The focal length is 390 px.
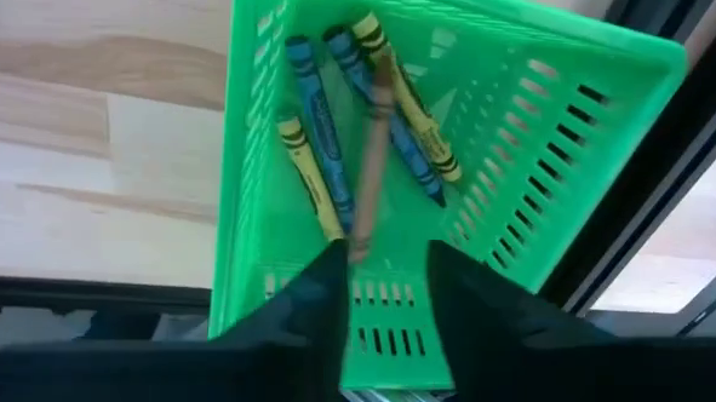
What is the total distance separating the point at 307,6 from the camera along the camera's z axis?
0.13 meters

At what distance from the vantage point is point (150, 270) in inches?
7.63

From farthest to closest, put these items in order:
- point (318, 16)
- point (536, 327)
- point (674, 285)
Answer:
point (674, 285), point (318, 16), point (536, 327)

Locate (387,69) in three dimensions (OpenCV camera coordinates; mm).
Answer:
(11, -49, 144)

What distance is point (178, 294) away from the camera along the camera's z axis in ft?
0.67

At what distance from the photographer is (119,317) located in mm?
203

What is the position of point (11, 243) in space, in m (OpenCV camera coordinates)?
(-0.152, 0.019, 0.172)

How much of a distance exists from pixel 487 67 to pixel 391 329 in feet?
0.41

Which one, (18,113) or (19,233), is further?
(19,233)

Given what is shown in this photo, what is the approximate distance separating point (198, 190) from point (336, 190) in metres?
0.06

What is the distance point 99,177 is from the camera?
159mm

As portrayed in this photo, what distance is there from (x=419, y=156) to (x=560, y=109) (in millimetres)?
56

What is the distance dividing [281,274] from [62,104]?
113 millimetres

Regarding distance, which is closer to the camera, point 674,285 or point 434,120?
point 434,120

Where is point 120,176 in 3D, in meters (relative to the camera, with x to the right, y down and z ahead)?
(-0.097, -0.010, 0.160)

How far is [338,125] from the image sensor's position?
6.39 inches

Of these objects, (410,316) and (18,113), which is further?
(410,316)

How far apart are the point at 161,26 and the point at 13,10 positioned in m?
0.04

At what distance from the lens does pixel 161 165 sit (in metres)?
0.16

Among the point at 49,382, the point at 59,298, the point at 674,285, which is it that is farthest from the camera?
the point at 674,285

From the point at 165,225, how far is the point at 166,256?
0.02m

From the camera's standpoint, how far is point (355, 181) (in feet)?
0.57

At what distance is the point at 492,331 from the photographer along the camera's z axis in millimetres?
69
